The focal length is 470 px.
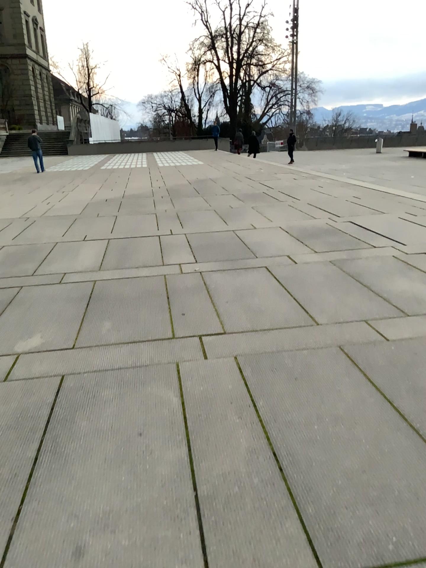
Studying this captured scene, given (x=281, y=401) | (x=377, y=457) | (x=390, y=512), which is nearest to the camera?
(x=390, y=512)

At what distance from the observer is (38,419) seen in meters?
2.61

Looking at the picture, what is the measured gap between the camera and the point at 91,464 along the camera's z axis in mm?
2236

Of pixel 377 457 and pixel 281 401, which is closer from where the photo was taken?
pixel 377 457

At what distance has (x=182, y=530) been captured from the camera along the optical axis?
184cm

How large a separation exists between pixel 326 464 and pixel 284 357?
1.09m

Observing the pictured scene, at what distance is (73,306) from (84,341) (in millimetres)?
819

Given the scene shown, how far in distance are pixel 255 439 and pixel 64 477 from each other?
92cm

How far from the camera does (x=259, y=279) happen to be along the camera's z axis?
15.9 feet

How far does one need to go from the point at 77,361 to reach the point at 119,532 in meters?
1.60

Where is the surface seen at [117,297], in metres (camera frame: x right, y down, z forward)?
(-0.90, 0.19, 4.48)

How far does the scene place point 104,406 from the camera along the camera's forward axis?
2707mm

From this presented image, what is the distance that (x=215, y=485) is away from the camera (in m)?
2.06

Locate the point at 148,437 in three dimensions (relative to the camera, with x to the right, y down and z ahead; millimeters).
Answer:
(-326, 820, 2420)

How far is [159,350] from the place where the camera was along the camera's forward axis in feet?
11.1

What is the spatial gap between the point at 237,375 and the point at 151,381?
549mm

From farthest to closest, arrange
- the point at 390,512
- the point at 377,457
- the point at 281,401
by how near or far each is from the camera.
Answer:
1. the point at 281,401
2. the point at 377,457
3. the point at 390,512

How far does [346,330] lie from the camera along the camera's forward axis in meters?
3.59

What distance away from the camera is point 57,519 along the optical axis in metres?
1.93

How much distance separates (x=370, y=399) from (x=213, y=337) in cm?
130

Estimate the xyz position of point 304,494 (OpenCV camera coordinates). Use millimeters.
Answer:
(389, 919, 1991)
